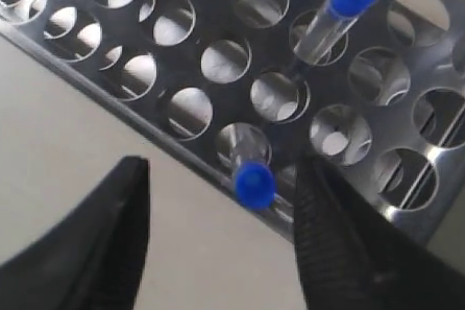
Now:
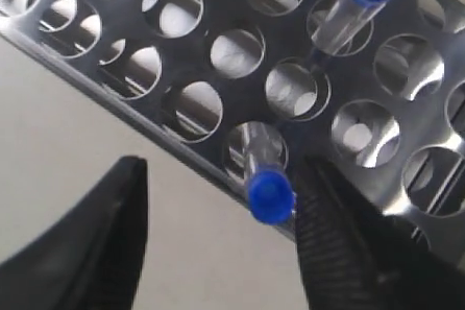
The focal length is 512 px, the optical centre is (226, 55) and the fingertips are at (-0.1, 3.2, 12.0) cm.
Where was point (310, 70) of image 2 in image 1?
[292, 79]
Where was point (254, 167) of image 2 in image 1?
[240, 162]
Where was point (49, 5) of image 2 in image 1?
[52, 14]
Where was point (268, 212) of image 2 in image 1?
[253, 199]
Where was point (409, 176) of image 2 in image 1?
[384, 179]
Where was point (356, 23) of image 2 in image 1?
[332, 36]
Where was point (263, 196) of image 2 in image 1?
[248, 184]
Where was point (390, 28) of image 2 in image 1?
[363, 41]
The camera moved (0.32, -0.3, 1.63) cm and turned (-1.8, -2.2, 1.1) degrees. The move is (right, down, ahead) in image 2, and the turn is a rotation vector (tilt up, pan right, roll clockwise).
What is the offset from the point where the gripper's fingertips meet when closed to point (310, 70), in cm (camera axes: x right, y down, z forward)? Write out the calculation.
In image 1: (292, 79)
Lens distortion: small
With the camera's turn undone = (292, 79) rotated by (1.8, 2.2, -1.1) degrees = (312, 62)
Shift in y = 62 − 70 = -8 px, too small to triangulate
Depth by eye ≈ 17.4 cm
Right of the camera = (x − centre x) × depth ÷ focal length = (310 − 226) × 17.4 ÷ 512 = 2.9 cm
Down from the camera = (y − centre y) × depth ÷ focal length = (70 − 55) × 17.4 ÷ 512 = 0.5 cm
From the fingertips = (right, down, depth) − fingertips = (2.9, 0.5, 17.4) − (-0.1, 3.2, 12.0) = (3.0, -2.7, 5.4) cm
Between the fingers? no
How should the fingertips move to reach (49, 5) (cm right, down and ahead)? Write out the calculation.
In image 1: (52, 14)
Lens distortion: small
With the camera's turn undone = (52, 14) rotated by (1.8, 2.2, -1.1) degrees = (72, 2)
Shift in x = 72 − 49 = 23 px
Pixels from centre = 72 − 226 = -154 px
Depth = (focal length × move right − pixels from centre × move ahead) ÷ shift = (512 × 0.32 − (-154) × 1.63) ÷ 23 = (163.84 − (-251.02)) ÷ 23 = 414.86 ÷ 23 = 18.0 cm
Right of the camera = (x − centre x) × depth ÷ focal length = (49 − 226) × 18.0 ÷ 512 = -6.2 cm
Down from the camera = (y − centre y) × depth ÷ focal length = (5 − 55) × 18.0 ÷ 512 = -1.8 cm
From the fingertips = (right, down, depth) − fingertips = (-6.2, -1.8, 18.0) − (-0.1, 3.2, 12.0) = (-6.1, -5.0, 6.0) cm
Between the fingers? no
